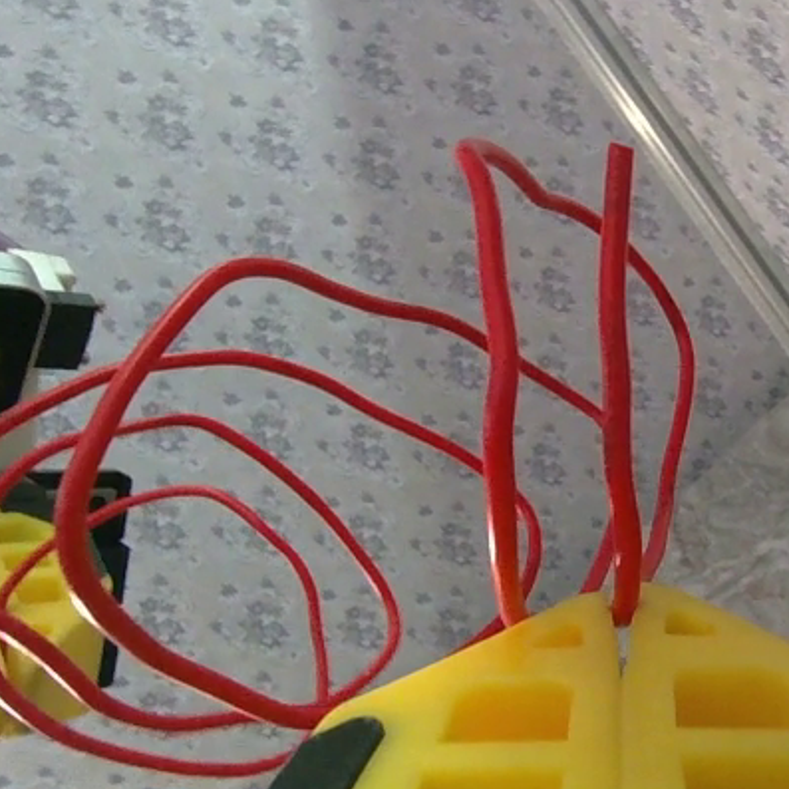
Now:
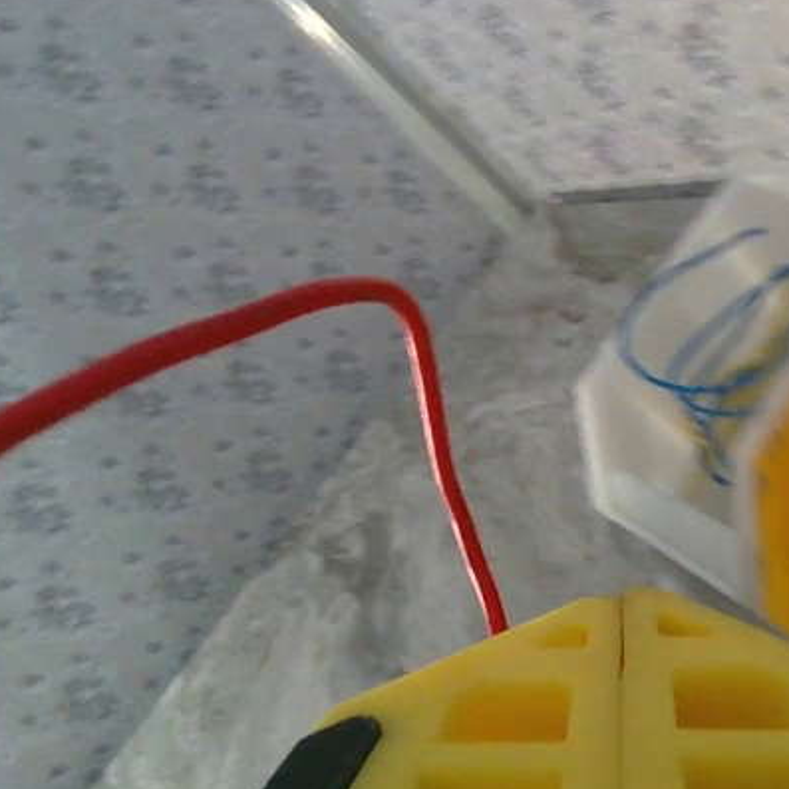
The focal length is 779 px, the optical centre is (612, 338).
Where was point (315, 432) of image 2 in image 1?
[590, 522]
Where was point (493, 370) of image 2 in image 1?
[783, 508]
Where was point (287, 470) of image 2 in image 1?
[560, 551]
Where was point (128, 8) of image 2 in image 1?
[524, 137]
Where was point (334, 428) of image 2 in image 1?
[608, 522]
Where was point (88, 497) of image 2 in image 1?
[403, 539]
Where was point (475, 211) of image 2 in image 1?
[771, 343]
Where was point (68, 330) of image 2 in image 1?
[421, 394]
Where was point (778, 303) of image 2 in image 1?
out of view
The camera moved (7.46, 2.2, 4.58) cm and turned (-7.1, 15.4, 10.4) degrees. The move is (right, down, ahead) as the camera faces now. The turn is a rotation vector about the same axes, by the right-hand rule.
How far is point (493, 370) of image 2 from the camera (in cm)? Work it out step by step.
Match in image 1: (783, 508)
Lens distortion: small
Without the rotation = (783, 508) rotated by (7.1, -15.4, -10.4) degrees = (589, 393)
Disparity in x = 589 - 493 = 96 px
Pixels from centre = 589 - 612 = -23 px
Depth = (focal length · move right - pixels from centre · move ahead) / disparity = (779 · 7.46 - (-23) · 4.58) / 96 = (5811.34 - (-105.34)) / 96 = 5916.68 / 96 = 61.6 cm
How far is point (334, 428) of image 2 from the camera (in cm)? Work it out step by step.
Match in image 1: (608, 522)
Lens distortion: small
Without the rotation = (608, 522) rotated by (7.1, -15.4, -10.4) degrees = (422, 444)
Disparity in x = 422 - 334 = 88 px
Pixels from centre = 422 - 612 = -190 px
Depth = (focal length · move right - pixels from centre · move ahead) / disparity = (779 · 7.46 - (-190) · 4.58) / 88 = (5811.34 - (-870.2)) / 88 = 6681.54 / 88 = 75.9 cm
